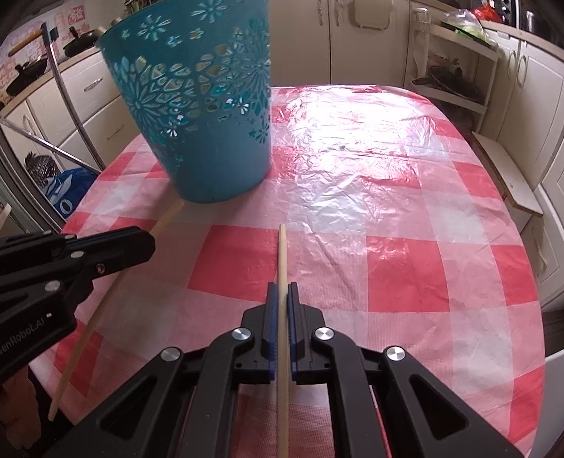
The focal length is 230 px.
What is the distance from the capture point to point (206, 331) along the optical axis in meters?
0.118

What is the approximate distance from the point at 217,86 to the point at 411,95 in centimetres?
35.5

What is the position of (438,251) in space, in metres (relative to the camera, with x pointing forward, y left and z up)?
(0.132, -0.111, -0.015)

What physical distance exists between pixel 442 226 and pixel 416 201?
0.100 feet

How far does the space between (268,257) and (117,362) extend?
13.2 cm

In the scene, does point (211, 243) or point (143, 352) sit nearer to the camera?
point (143, 352)

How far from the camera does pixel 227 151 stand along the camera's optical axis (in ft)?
0.491

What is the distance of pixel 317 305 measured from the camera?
0.123m

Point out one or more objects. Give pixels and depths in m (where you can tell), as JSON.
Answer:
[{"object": "basket", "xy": [201, 116], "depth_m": 0.120}, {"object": "blue bag", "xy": [67, 193]}, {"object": "shiny tablecloth", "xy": [356, 164], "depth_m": 0.196}]

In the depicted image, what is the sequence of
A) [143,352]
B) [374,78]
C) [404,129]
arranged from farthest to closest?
[374,78]
[404,129]
[143,352]

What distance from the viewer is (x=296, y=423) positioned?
0.082 m

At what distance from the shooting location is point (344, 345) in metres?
0.070

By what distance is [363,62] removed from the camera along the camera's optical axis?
805 mm

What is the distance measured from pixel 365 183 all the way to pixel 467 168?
13.7 cm

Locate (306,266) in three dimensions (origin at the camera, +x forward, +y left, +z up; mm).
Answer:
(139, -15, -23)

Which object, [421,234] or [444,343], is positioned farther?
[421,234]

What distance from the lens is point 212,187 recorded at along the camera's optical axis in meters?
0.170

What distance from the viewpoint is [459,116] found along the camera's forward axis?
2.289ft
